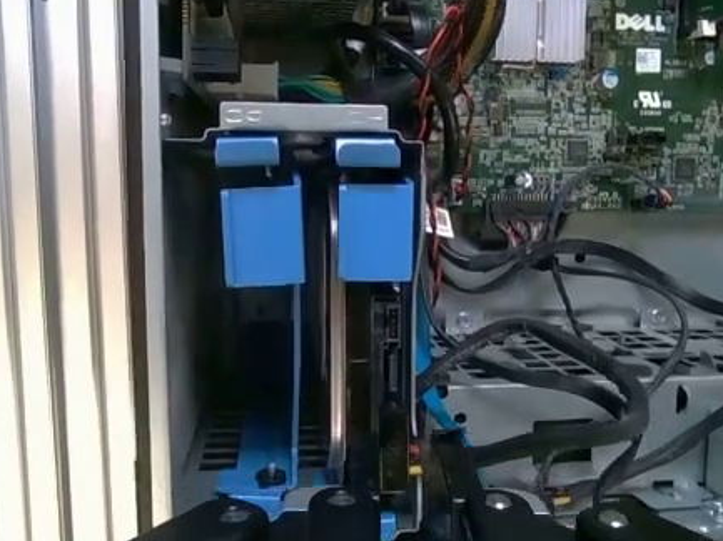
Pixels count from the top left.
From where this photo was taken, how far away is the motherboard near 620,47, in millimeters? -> It's 320 mm away.
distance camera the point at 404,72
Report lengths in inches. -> 10.3 in or so.
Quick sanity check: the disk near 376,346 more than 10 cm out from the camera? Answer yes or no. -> yes
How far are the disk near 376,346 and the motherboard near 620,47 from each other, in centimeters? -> About 22.3 cm, straight-line.
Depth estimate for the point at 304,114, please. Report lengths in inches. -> Roughly 6.7 in from the viewpoint.
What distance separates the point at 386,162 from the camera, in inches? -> Depth: 6.7 in.
